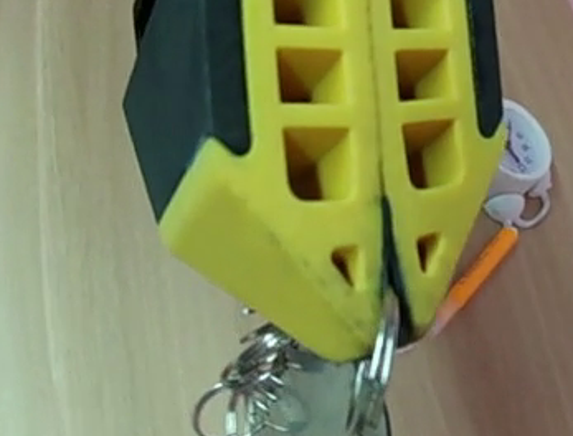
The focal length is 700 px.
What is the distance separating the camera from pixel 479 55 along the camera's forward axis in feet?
0.330

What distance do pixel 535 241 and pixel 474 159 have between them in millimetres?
533

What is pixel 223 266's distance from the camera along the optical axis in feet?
0.329

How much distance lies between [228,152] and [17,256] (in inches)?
15.79

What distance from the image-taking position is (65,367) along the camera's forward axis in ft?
1.381

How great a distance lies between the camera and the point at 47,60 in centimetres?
51.5

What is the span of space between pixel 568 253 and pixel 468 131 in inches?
21.90

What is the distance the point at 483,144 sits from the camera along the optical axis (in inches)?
3.97

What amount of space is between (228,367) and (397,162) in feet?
1.255

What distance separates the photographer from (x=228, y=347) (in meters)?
0.464

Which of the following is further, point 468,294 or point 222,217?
point 468,294

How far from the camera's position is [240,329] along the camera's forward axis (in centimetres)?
47.3

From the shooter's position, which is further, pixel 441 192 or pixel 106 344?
pixel 106 344

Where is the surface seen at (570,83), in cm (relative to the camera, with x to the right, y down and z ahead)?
(31.4, -14.9, 71.9)

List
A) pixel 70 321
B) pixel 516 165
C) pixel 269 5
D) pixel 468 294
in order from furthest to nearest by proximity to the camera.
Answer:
pixel 516 165 > pixel 468 294 > pixel 70 321 > pixel 269 5

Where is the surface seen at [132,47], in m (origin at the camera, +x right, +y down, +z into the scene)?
(-0.130, -0.136, 0.548)

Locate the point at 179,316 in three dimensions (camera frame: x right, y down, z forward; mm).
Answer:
(-74, 66, 463)

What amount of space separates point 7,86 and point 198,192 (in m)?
0.461

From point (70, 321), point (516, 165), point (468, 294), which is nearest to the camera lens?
point (70, 321)

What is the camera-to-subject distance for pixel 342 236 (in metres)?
0.091

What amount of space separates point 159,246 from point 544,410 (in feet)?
1.060

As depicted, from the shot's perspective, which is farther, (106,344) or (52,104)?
(52,104)

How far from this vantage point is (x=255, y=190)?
8.6 centimetres
